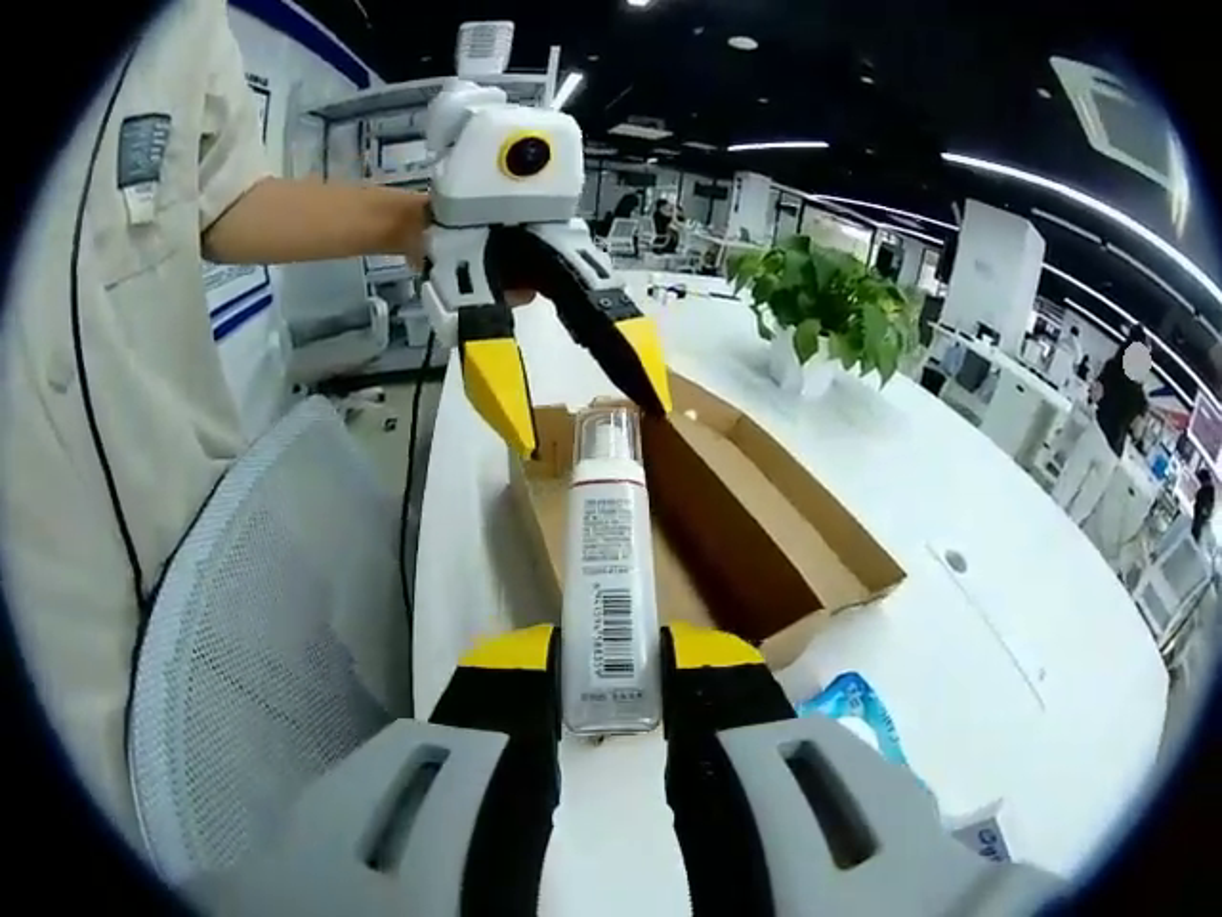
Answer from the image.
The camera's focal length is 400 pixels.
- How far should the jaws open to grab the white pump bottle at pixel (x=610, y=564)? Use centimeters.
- 2.7 centimeters.
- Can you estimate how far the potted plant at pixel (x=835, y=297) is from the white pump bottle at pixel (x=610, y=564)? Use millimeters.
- 634 millimeters.
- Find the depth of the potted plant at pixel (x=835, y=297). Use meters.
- 0.551 meters.
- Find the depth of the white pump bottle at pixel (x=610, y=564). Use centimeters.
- 11.8 centimeters.
